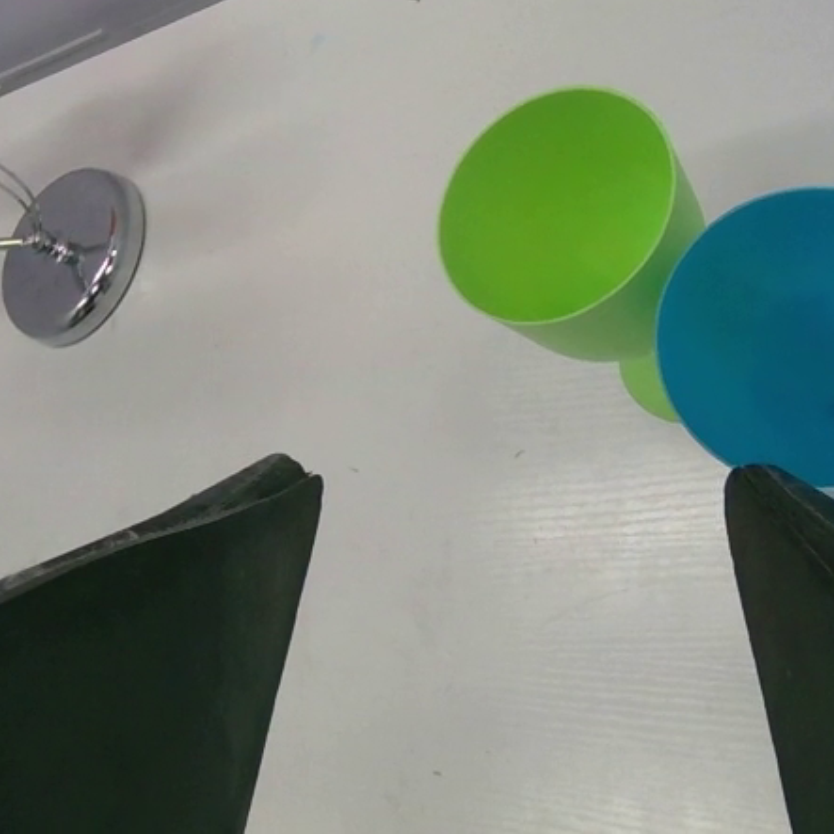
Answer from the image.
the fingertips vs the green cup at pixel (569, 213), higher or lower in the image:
lower
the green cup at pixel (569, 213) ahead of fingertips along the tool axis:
6.3 inches
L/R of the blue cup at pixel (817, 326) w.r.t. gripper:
right
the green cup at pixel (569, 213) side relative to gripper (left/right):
right
